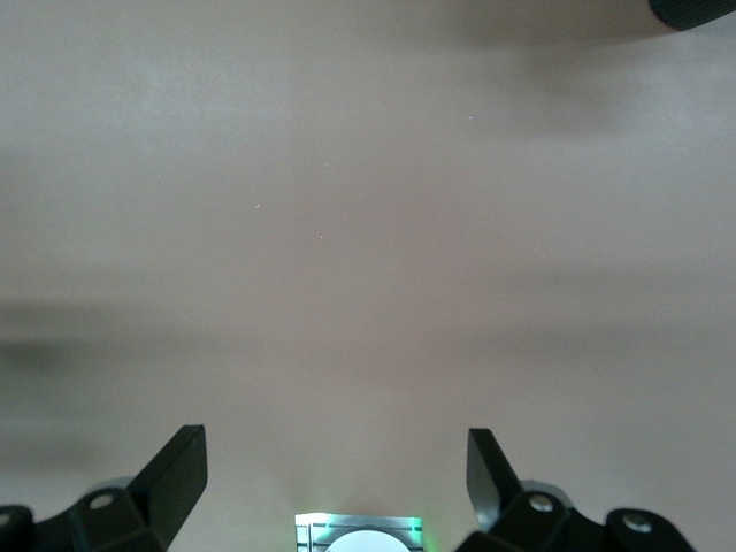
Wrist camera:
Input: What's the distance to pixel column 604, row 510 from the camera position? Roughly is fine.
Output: I'd estimate 0.66 meters.
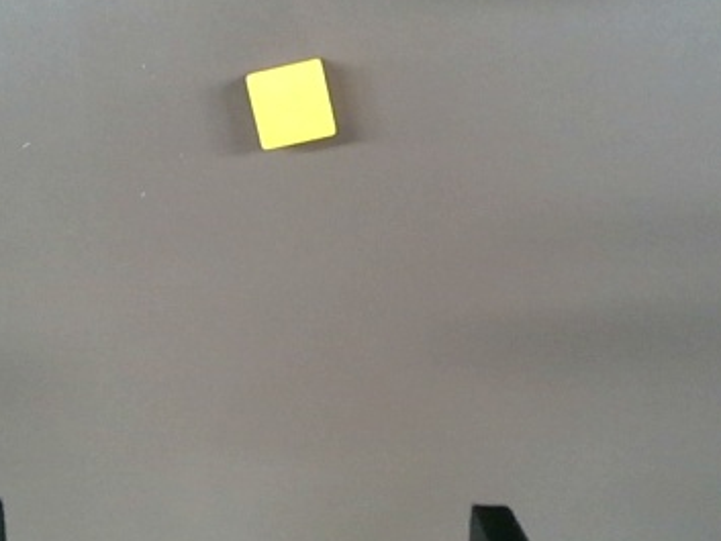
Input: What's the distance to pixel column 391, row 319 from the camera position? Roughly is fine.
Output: I'd estimate 0.59 meters.
